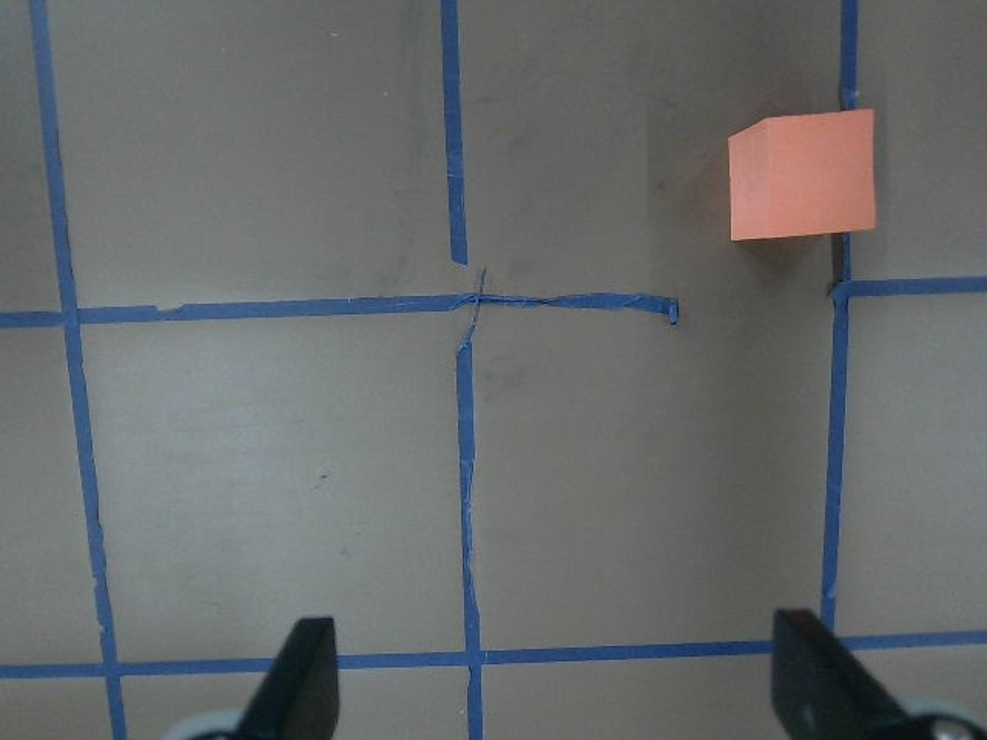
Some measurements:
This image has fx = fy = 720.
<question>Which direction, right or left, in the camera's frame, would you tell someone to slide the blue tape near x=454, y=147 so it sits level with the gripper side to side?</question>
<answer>Right.</answer>
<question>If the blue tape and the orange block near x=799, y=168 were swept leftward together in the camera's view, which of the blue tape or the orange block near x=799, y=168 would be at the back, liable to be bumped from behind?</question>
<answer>The orange block.</answer>
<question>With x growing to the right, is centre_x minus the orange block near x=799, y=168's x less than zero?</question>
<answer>Yes.</answer>
